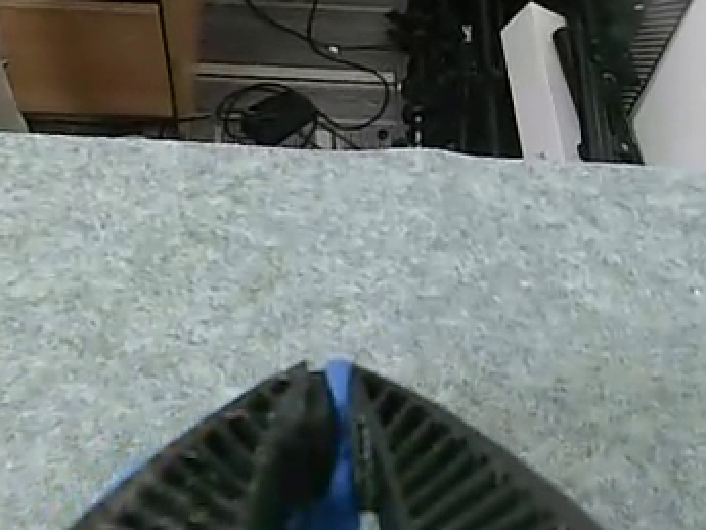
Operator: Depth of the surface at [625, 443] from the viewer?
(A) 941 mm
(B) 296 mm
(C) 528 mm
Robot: (B)
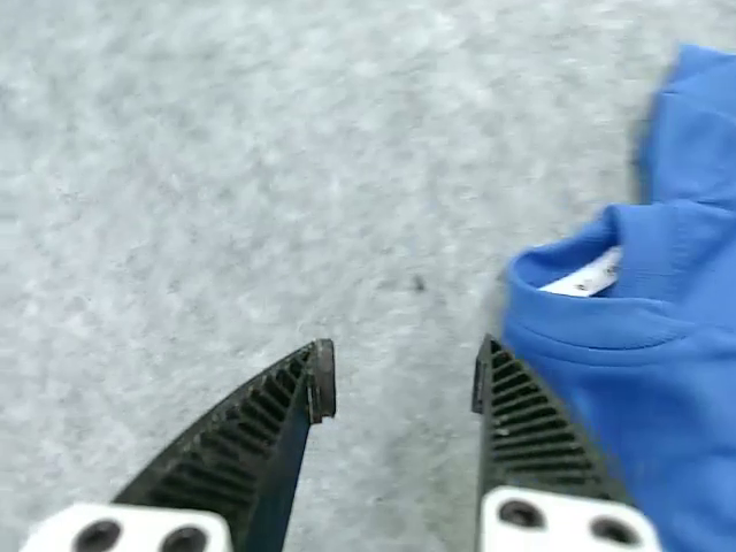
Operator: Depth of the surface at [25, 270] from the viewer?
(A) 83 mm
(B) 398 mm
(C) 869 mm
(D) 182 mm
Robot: (D)
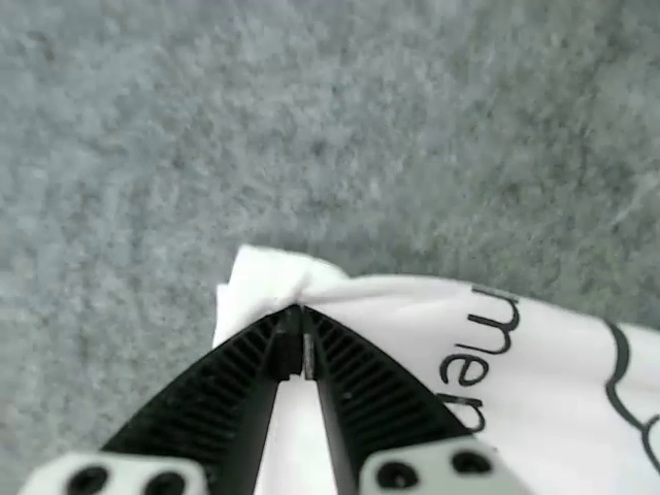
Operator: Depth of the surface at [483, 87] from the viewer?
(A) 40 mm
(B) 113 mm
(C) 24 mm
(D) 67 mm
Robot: (B)
